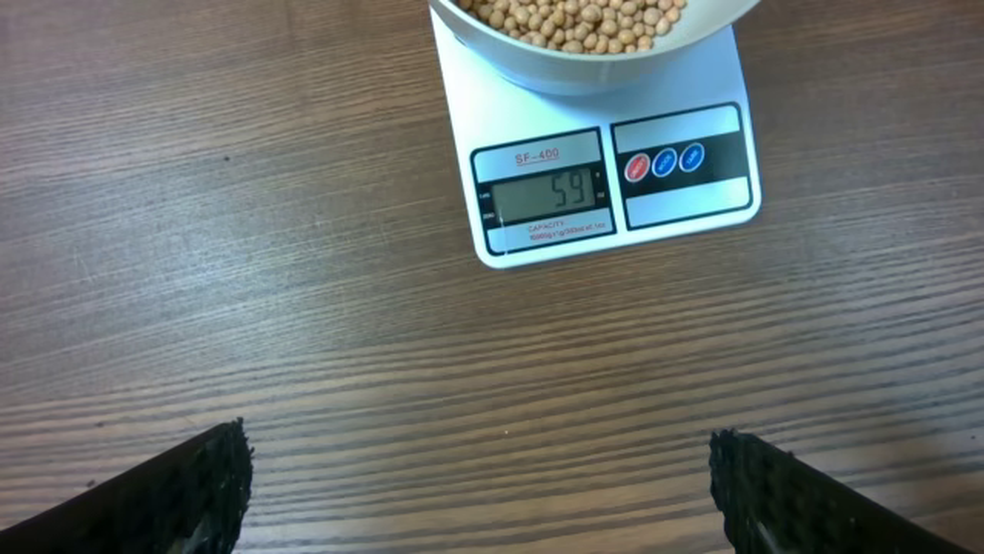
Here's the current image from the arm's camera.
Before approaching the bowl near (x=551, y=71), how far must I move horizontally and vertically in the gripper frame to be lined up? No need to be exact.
It's 23 mm right and 59 mm up in the gripper's frame.
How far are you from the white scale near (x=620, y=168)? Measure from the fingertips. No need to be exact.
196 mm, roughly.
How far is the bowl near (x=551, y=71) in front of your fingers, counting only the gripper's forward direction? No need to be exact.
136 mm ahead.
